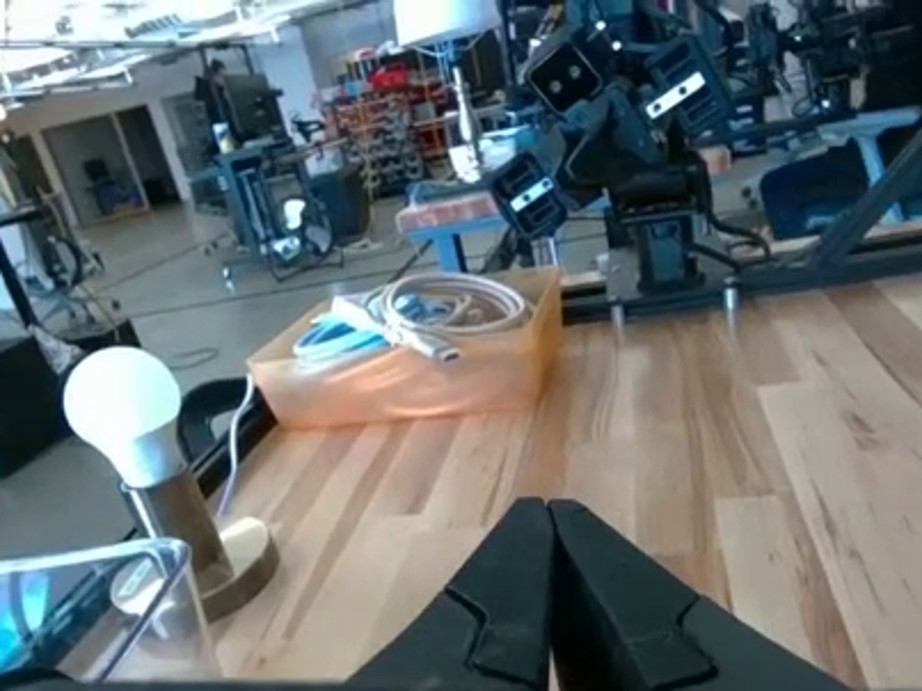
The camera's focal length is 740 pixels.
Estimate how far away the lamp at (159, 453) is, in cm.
41.6
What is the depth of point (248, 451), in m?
0.629
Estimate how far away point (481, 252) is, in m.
2.013
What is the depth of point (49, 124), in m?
4.451
